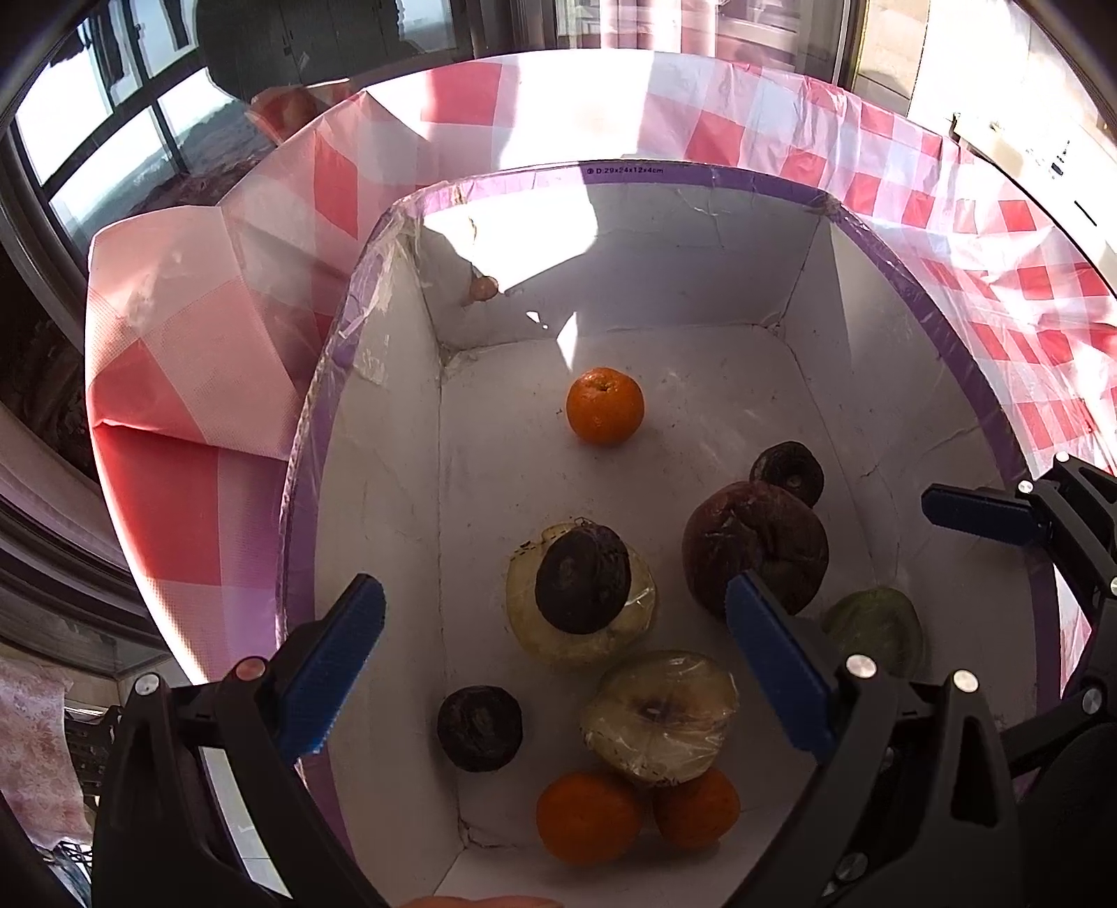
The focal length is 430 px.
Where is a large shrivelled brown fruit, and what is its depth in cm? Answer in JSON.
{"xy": [755, 545], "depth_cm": 15.2}
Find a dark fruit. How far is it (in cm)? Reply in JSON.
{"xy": [480, 728], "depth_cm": 15.0}
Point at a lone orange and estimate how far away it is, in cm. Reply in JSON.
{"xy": [604, 406], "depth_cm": 21.7}
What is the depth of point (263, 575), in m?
0.103
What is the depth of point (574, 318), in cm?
26.6
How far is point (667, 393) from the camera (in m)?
0.253
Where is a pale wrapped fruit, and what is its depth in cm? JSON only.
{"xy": [552, 633], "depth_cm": 16.1}
